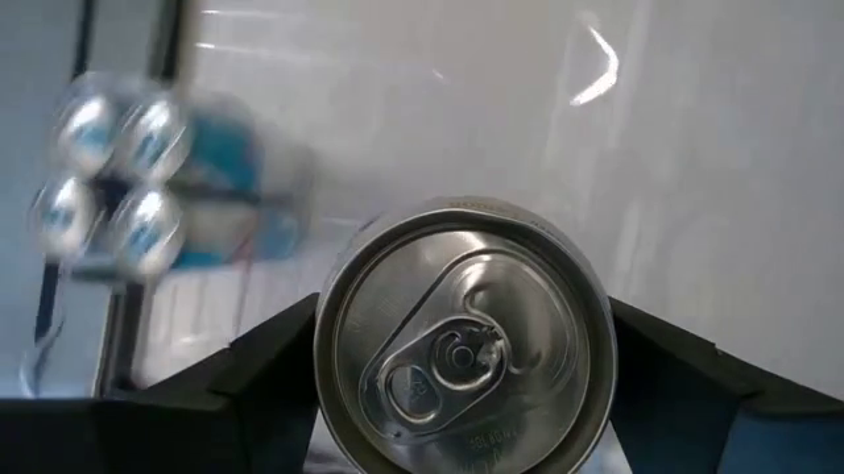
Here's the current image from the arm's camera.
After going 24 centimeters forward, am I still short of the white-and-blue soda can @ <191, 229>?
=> nope
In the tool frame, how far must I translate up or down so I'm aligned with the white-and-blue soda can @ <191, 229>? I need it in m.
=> You'd move 0.027 meters down.
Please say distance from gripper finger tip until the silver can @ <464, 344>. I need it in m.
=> Approximately 0.035 meters.
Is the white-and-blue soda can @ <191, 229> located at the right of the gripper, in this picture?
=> nope
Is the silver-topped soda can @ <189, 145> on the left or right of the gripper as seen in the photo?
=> Left, no doubt.
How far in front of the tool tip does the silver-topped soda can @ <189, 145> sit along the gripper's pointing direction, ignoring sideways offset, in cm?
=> 15.9 centimeters more.
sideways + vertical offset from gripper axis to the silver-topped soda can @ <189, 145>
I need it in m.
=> You'd move 0.151 meters left and 0.023 meters up.
